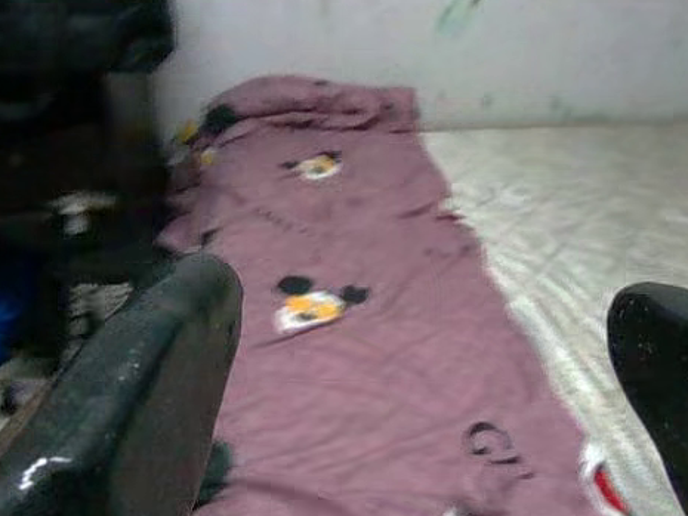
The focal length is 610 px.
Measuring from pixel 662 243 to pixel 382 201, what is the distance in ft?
1.595

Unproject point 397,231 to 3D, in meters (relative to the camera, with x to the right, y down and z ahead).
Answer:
(0.087, -0.044, 0.981)

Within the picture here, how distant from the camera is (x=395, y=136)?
1.339m

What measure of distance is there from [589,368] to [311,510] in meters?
0.382

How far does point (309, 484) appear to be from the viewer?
0.556m

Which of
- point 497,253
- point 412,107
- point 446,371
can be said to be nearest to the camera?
point 446,371

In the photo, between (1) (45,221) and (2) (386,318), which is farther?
(1) (45,221)

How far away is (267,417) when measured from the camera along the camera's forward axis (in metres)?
0.636

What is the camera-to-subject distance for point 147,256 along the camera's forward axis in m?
1.163

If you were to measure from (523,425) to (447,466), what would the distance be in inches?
3.88

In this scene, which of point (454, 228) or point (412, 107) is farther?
point (412, 107)

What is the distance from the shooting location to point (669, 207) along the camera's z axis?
3.619ft

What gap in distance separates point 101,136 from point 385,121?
603mm

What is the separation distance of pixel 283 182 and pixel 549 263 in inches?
20.12

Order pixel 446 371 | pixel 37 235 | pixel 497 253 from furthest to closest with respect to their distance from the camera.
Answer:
pixel 37 235 > pixel 497 253 > pixel 446 371

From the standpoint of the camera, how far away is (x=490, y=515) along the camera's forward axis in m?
0.471

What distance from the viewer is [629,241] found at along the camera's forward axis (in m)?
0.985

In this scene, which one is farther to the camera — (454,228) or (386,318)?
(454,228)

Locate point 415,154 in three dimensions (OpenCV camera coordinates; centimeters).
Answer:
(15.1, -22.0, 126.7)

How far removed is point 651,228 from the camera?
3.373 ft

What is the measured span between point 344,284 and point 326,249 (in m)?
0.098

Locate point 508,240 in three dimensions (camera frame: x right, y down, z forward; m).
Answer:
(0.278, -0.030, 0.999)

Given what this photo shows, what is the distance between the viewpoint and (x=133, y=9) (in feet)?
3.157
